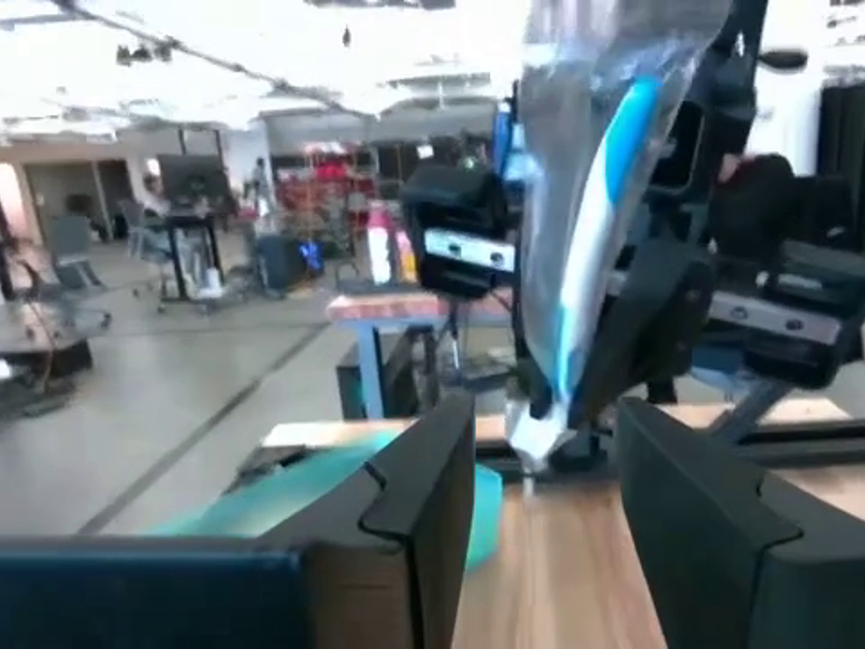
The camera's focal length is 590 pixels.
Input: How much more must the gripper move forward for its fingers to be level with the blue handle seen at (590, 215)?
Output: ~0.8 inches
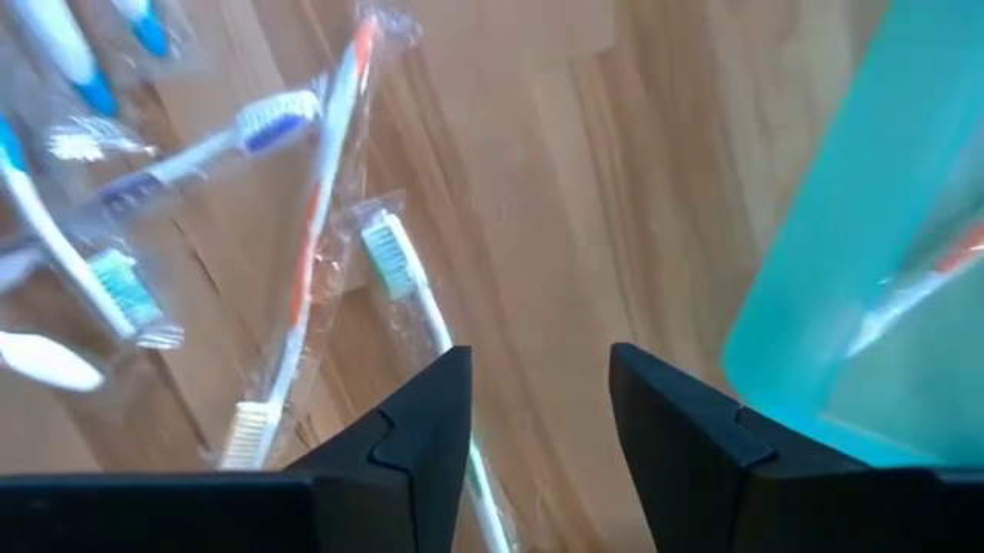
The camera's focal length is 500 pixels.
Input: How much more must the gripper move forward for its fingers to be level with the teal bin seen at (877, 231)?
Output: ~3.2 inches
